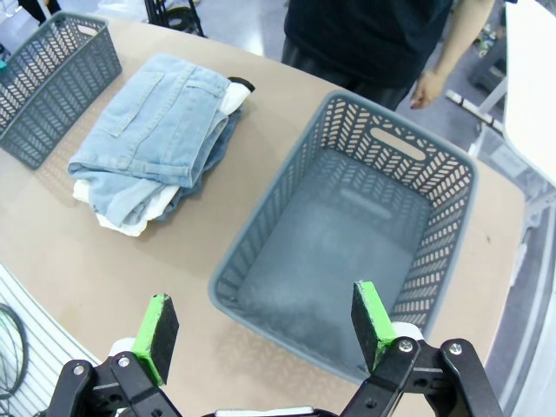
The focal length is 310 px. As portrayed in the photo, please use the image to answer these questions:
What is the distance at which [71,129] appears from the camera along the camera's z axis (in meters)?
0.505

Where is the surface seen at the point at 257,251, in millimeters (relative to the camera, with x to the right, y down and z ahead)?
(-27, 47, 413)

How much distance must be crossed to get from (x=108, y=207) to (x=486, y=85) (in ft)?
7.658

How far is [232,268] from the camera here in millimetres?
334

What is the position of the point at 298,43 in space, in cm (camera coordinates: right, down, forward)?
(4.8, -41.0, 67.4)

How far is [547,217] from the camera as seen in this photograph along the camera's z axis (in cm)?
144.3

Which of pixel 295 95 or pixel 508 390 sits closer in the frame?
pixel 295 95

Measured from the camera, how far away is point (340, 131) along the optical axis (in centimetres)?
44.7

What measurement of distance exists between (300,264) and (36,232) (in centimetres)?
45.3

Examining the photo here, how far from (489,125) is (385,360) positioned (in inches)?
83.27

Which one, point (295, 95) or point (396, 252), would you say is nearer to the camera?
point (396, 252)

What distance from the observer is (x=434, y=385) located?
8.7cm

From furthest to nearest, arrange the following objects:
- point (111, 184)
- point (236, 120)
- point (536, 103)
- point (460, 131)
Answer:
point (460, 131), point (536, 103), point (236, 120), point (111, 184)

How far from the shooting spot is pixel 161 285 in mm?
417

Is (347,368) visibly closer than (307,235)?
Yes

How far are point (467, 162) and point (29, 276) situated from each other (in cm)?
68.8

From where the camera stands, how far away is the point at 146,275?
1.383 feet

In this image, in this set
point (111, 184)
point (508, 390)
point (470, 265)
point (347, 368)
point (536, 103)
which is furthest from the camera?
point (508, 390)

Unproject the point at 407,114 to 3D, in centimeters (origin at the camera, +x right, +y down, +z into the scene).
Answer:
(72.1, -56.9, 161.4)

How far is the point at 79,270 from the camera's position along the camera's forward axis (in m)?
0.419

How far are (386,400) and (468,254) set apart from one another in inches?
18.16

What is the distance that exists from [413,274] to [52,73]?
33.39 inches

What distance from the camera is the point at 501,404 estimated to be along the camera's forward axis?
43.08 inches
